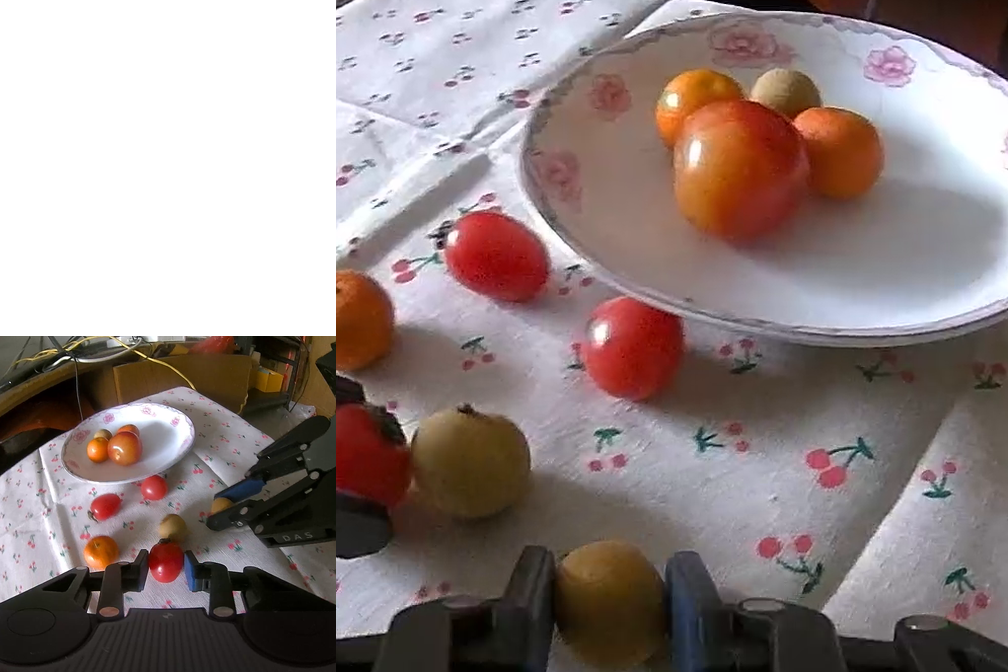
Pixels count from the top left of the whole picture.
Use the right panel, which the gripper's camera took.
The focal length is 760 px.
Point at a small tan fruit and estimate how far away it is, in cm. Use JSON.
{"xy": [611, 602], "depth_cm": 13.8}
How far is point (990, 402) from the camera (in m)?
0.19
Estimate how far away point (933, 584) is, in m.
0.16
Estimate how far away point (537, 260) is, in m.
0.22
